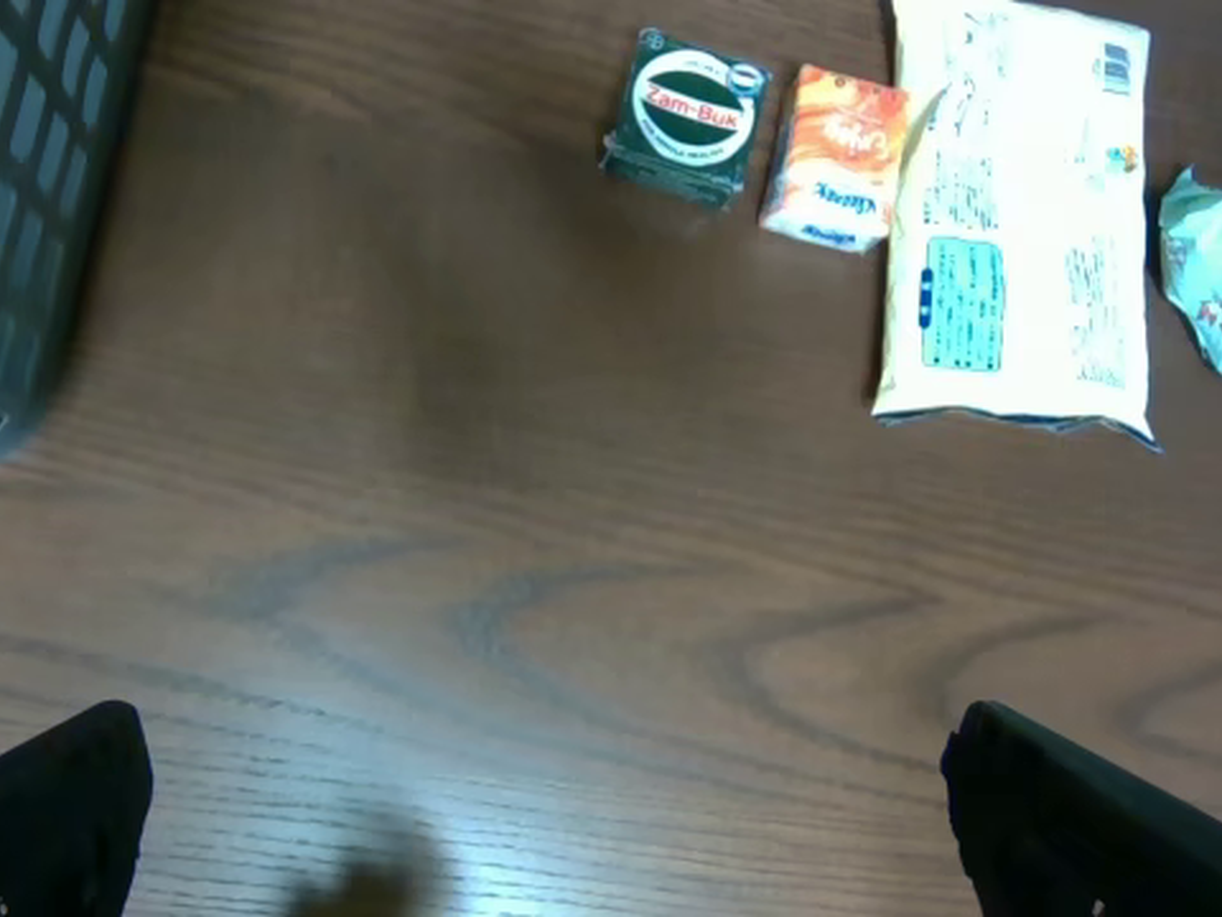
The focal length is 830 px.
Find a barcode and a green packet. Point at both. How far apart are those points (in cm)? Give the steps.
Barcode: at (1113, 64), depth ~ 37.7 cm
Green packet: at (678, 143), depth ~ 36.0 cm
Difference in the image plane ~ 20.9 cm
Depth difference = 37.7 - 36.0 = 1.7 cm
Straight-line distance = sqrt(difference in the image plane**2 + depth difference**2) = sqrt(20.9**2 + 1.7**2) = 21.0 cm
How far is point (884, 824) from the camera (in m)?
0.356
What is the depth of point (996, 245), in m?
0.360
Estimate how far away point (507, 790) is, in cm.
34.0
